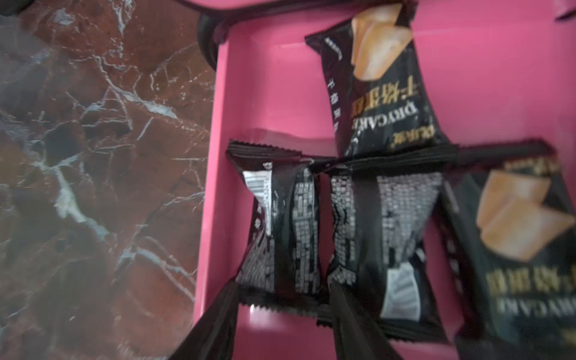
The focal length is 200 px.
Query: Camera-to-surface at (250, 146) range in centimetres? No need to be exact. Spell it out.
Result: ten centimetres
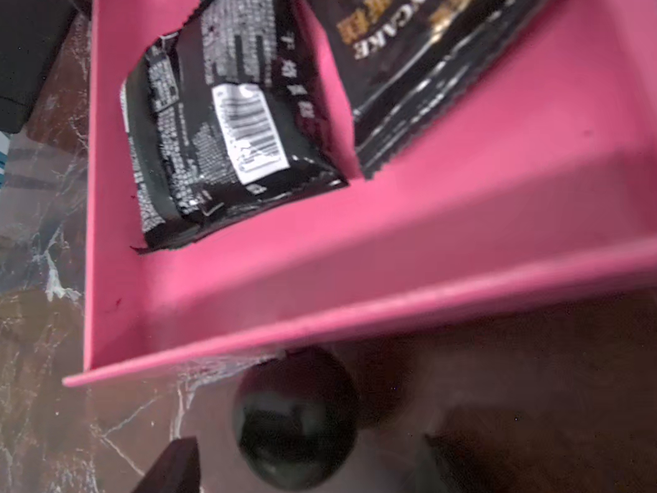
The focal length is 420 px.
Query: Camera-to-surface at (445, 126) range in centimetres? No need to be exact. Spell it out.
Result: ten centimetres
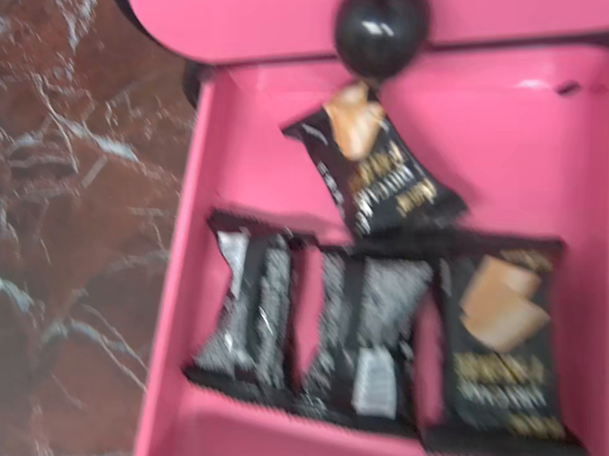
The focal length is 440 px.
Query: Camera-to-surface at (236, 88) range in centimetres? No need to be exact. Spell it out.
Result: twenty-two centimetres
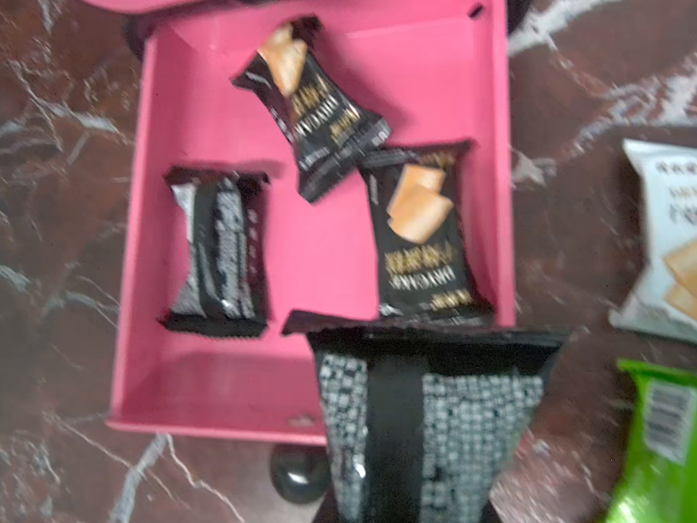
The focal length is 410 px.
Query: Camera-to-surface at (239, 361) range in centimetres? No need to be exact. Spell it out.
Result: twenty-one centimetres
